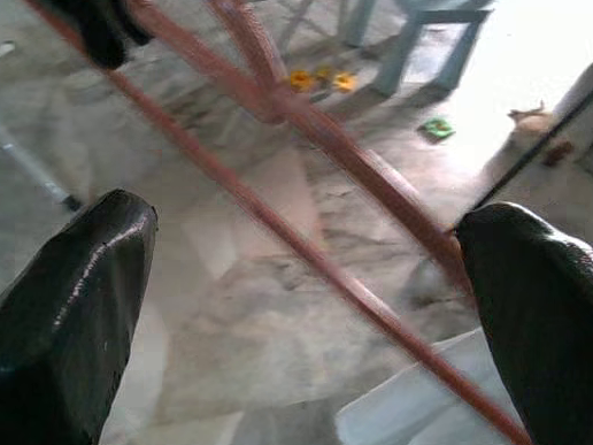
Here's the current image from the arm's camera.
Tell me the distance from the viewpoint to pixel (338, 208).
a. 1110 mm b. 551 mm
a
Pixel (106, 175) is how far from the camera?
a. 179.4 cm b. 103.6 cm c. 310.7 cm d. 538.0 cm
b
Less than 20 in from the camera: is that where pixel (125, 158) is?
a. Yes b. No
b
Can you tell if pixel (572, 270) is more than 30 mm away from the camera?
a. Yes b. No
a
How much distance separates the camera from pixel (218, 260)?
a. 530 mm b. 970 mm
b
